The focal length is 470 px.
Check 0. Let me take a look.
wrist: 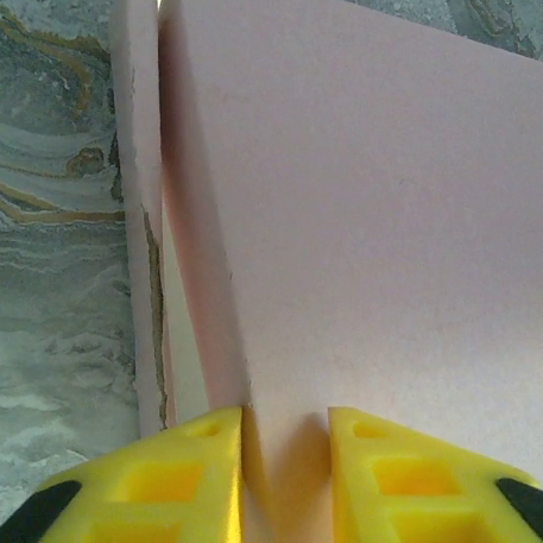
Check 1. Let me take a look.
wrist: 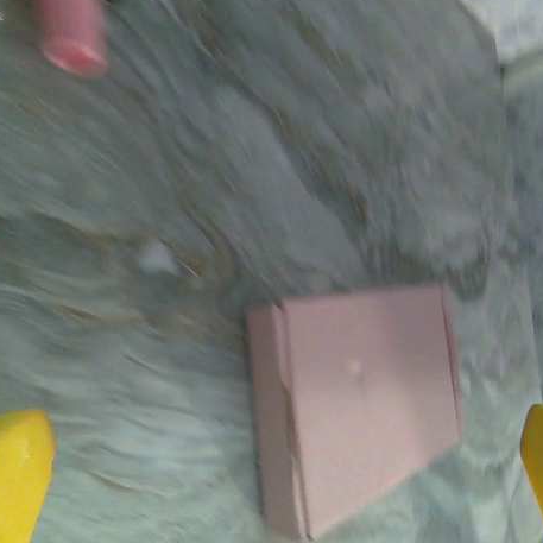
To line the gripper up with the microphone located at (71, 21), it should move 94 mm left and 79 mm up.
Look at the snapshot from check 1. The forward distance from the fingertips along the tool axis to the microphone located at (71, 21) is 159 mm.
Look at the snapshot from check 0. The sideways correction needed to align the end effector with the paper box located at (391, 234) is 27 mm right.
